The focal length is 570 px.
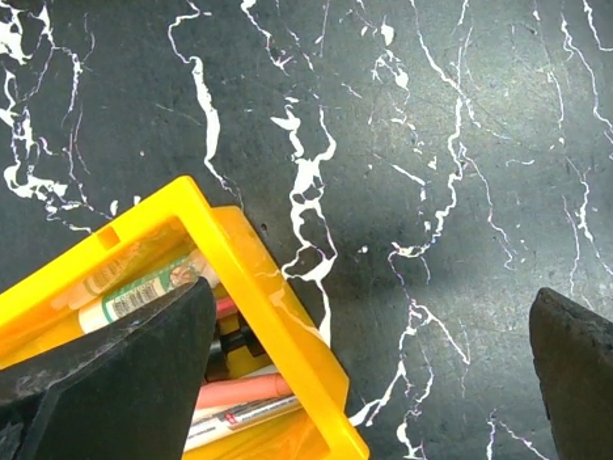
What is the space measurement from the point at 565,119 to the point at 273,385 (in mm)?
180

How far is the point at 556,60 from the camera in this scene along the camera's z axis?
0.250 meters

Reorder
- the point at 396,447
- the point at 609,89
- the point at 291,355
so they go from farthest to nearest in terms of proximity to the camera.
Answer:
1. the point at 396,447
2. the point at 609,89
3. the point at 291,355

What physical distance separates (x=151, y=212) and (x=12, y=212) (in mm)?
129

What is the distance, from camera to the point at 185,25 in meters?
0.274

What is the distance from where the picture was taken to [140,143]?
0.282 metres

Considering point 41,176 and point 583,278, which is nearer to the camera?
point 583,278

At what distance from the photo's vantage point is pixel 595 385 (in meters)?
0.099

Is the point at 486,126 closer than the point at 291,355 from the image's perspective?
No

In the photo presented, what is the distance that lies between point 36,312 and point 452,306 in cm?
17.5

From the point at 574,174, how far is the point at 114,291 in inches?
8.59

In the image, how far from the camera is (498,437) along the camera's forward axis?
26.7 cm

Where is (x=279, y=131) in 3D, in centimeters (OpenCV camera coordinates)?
(-1.2, -4.6, 27.2)

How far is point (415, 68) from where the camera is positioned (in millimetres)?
260

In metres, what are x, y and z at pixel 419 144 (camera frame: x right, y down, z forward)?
(0.054, -0.040, 0.262)

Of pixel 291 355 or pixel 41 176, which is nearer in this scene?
pixel 291 355

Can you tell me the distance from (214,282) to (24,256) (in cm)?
10.8

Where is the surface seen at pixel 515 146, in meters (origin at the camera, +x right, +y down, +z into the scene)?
(0.098, -0.039, 0.256)

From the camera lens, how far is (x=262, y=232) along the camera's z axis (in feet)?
0.906

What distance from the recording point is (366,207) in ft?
0.880

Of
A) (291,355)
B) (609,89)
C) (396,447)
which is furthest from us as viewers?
(396,447)

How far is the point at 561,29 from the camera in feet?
0.817
